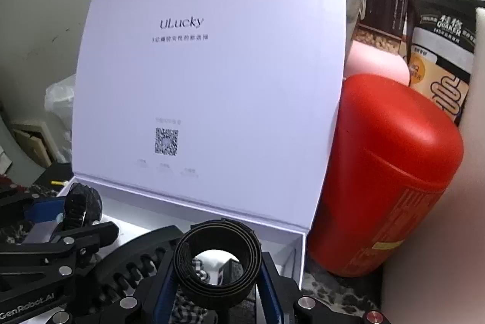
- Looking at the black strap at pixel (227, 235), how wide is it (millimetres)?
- 39 millimetres
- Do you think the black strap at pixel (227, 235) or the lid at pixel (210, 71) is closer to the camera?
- The black strap
